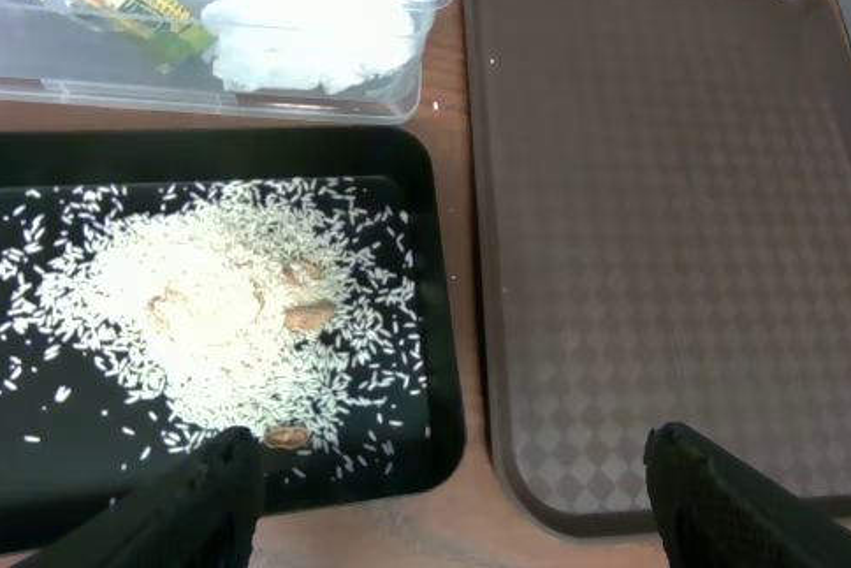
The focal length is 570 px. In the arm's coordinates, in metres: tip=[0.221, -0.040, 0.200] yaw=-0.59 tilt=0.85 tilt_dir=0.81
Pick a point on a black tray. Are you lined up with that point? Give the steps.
Black tray: at (7, 503)
Where the gripper would land if it went straight down: (367, 467)
Error right in the picture ≈ -0.158 m
Error up in the picture ≈ -0.018 m
Picture right, in the arm's axes = (cos(yaw), sin(yaw)) = (cos(-0.59), sin(-0.59)) = (0.831, -0.556)
Picture up, in the arm's axes = (-sin(yaw), cos(yaw)) = (0.556, 0.831)
Move = error right * picture right + error up * picture up = -0.158 * (0.831, -0.556) + (-0.018) * (0.556, 0.831) = (-0.141, 0.073) m
Target = tip + move = (0.221, -0.040) + (-0.141, 0.073) = (0.080, 0.033) m
Length of the move = sqrt((-0.141)^2 + 0.073^2) = 0.159 m
Lined up (within 0.02 m)? 0.159 >= 0.02, so no
